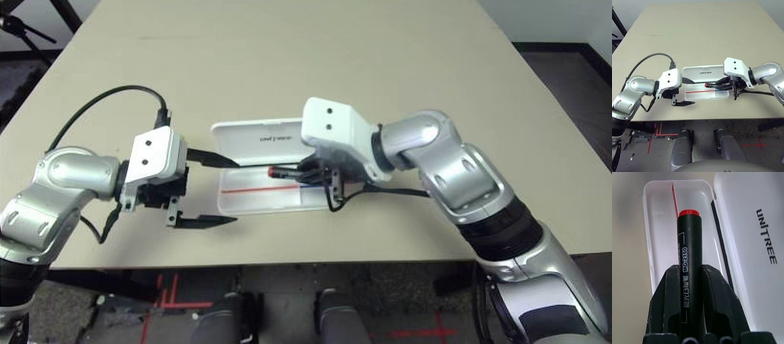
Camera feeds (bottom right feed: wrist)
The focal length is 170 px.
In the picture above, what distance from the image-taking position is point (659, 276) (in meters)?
0.184

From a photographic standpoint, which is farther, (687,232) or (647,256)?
(647,256)

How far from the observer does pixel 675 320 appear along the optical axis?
8.0 cm

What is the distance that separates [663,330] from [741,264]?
13.7cm

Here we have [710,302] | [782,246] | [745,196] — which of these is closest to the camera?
[710,302]

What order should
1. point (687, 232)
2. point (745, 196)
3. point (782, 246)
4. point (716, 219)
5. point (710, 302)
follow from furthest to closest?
point (716, 219) > point (745, 196) > point (782, 246) > point (687, 232) > point (710, 302)

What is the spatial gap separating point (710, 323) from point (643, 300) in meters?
0.109

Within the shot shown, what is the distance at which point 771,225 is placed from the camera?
0.157 m

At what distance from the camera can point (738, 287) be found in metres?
0.190

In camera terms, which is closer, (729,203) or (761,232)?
(761,232)

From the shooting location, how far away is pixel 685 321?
105mm

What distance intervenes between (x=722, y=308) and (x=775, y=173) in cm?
12.7

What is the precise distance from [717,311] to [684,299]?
0.105 ft

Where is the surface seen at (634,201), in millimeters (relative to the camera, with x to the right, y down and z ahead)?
(-79, -71, 206)

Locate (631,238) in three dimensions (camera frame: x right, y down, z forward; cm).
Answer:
(-7.8, -2.3, 19.1)

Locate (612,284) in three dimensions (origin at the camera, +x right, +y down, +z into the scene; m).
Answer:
(-0.092, 0.029, 0.171)

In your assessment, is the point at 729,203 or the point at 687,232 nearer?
the point at 687,232

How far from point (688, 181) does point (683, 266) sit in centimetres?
15.2

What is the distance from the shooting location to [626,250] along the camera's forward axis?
18.6cm

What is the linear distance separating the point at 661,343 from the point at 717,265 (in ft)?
0.484

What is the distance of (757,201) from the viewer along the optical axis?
17.0 centimetres

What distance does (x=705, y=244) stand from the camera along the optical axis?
0.673ft

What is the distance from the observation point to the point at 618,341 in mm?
157
